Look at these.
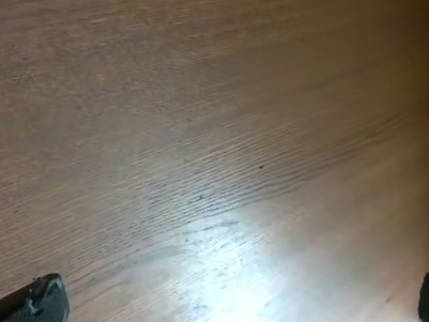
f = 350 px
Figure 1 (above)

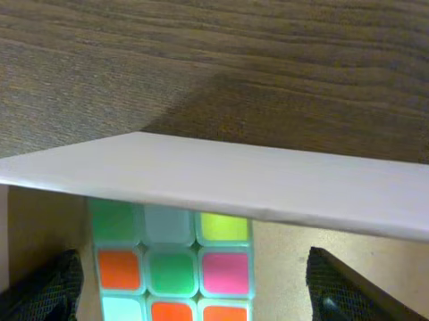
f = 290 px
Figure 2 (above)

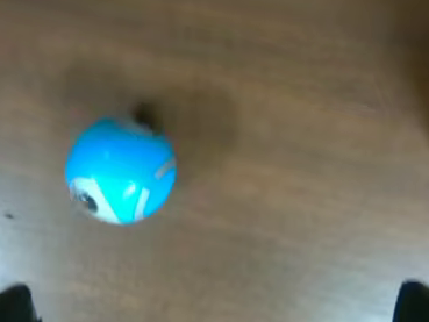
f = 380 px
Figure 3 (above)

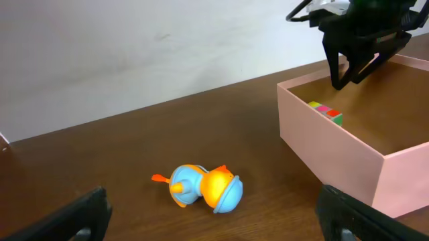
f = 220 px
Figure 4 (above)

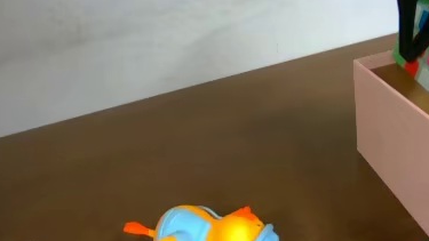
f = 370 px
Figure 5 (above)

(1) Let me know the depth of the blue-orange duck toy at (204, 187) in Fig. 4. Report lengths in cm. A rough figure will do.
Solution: 27 cm
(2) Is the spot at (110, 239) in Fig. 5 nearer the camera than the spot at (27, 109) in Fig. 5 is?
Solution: Yep
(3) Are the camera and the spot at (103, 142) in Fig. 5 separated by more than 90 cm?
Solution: Nope
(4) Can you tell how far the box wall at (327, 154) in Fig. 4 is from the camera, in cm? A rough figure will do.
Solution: 25 cm
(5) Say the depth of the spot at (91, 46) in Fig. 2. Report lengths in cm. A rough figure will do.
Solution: 15 cm
